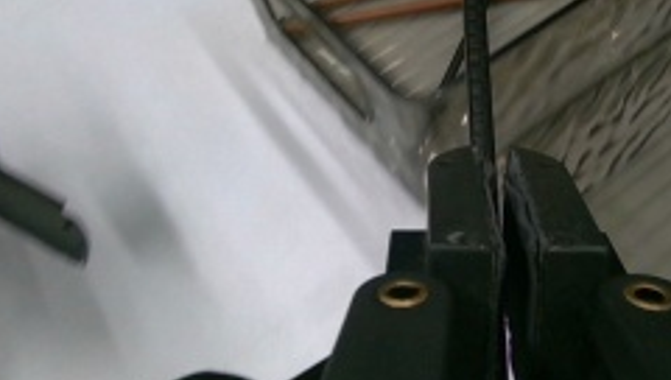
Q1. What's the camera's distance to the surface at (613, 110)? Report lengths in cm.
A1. Approximately 19.9 centimeters

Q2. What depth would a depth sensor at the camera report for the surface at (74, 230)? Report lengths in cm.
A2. Approximately 22.4 centimeters

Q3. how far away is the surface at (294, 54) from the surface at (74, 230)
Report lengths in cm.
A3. Approximately 12.2 centimeters

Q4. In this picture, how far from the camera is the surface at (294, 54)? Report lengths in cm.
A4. Approximately 28.9 centimeters

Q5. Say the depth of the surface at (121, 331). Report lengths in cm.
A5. Approximately 25.9 centimeters

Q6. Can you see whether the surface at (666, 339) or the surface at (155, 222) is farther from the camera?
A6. The surface at (155, 222)

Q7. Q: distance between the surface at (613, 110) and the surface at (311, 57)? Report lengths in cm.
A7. Approximately 13.1 centimeters

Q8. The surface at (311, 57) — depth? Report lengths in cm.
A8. Approximately 26.9 centimeters

